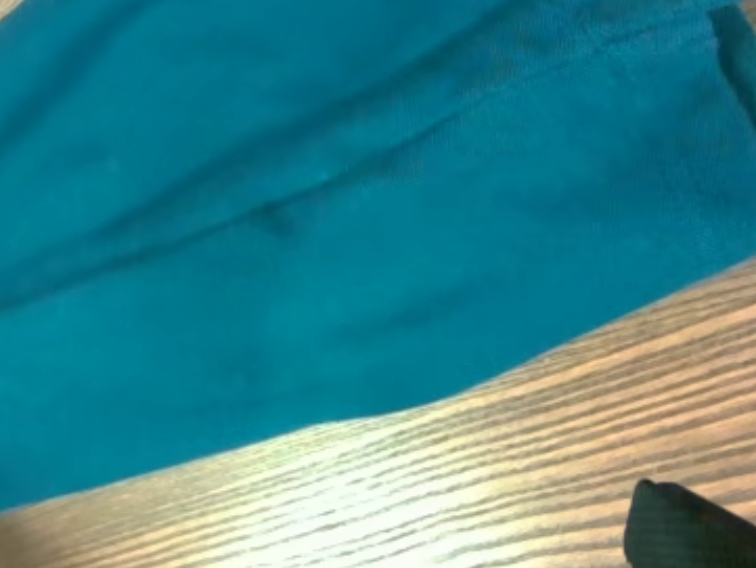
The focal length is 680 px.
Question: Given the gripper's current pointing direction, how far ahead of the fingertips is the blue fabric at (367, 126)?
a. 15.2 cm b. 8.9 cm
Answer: a

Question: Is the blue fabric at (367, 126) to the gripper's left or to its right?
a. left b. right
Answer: b

